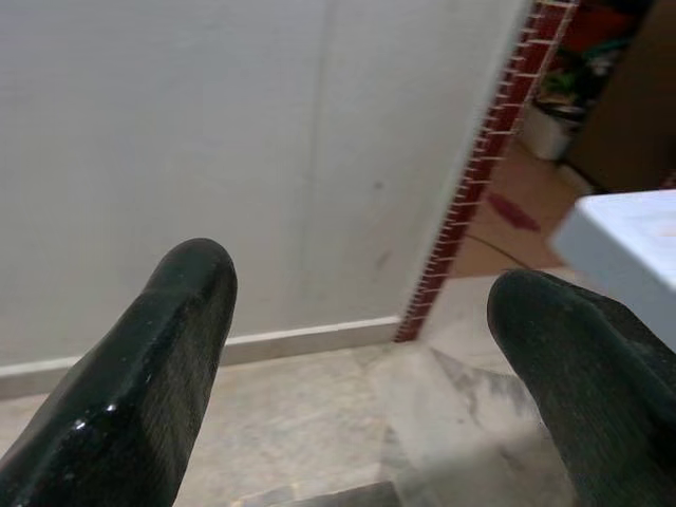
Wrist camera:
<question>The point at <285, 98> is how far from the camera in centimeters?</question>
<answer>63.6 cm.</answer>
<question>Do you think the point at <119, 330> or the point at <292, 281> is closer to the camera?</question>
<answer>The point at <119, 330>.</answer>
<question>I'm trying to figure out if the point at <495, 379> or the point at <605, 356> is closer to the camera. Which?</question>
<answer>The point at <605, 356>.</answer>
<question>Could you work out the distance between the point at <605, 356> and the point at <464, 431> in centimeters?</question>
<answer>99.4 cm.</answer>
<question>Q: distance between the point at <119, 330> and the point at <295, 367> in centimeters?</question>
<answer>97.6 cm.</answer>
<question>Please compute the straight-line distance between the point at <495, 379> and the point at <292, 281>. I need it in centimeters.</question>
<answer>58.8 cm.</answer>
